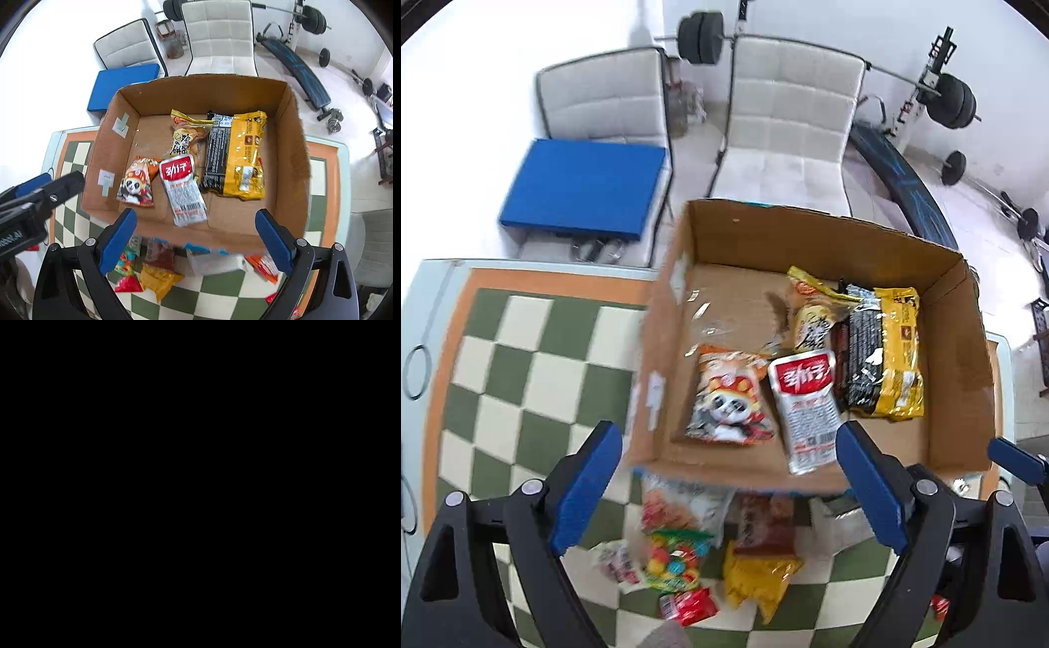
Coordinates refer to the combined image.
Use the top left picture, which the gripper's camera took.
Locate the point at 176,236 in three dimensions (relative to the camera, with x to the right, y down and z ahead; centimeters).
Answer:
(-2.6, 9.4, 18.9)

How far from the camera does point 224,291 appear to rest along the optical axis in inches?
8.99

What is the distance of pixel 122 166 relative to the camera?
319 mm

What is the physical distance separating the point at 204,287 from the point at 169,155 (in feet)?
0.928

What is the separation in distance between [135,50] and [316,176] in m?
1.061

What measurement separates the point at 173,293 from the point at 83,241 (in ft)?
0.997

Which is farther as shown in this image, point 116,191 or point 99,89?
point 99,89

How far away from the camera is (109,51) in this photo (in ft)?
2.151

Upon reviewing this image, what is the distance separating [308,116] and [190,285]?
1.477 meters

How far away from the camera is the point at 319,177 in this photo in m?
0.247

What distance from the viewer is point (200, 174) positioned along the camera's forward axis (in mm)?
275

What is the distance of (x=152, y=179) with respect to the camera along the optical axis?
308 millimetres

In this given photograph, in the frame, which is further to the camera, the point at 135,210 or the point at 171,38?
the point at 171,38

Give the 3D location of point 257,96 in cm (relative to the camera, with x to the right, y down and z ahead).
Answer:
(11.6, -13.1, 24.3)

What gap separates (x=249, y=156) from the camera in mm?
244

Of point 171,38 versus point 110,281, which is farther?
point 171,38

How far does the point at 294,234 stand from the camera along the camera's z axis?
15.7 cm
